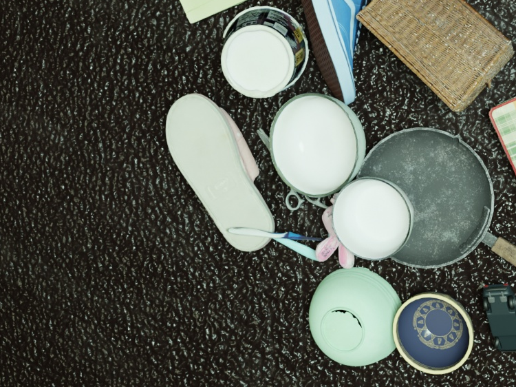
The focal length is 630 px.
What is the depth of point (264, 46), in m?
0.881
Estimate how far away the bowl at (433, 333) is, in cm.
90.9
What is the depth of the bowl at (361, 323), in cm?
94.7
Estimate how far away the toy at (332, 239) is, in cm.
95.3
